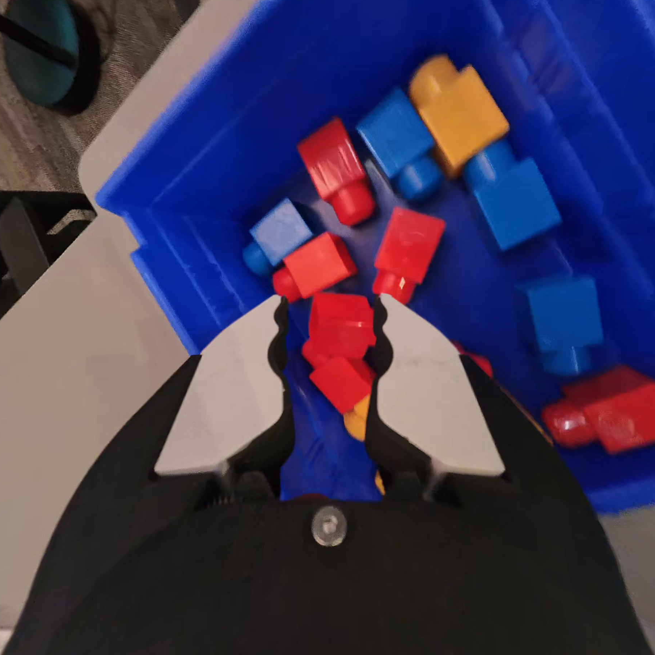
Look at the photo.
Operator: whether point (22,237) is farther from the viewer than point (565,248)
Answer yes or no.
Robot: Yes
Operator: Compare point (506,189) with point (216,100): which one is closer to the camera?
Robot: Point (216,100)
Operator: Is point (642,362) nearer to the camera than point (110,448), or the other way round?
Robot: Point (110,448)
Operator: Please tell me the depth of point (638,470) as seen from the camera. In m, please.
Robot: 0.157 m
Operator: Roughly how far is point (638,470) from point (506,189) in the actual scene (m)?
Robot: 0.168 m
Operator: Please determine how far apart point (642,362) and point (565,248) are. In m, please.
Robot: 0.077 m
